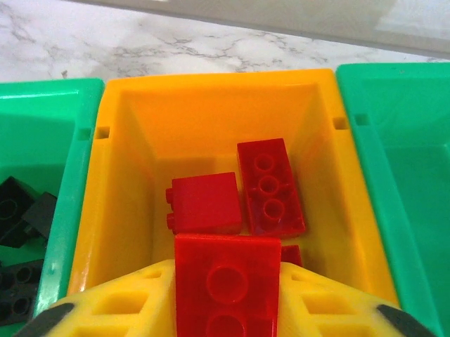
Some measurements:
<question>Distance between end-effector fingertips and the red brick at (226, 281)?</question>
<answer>2.0 centimetres.</answer>
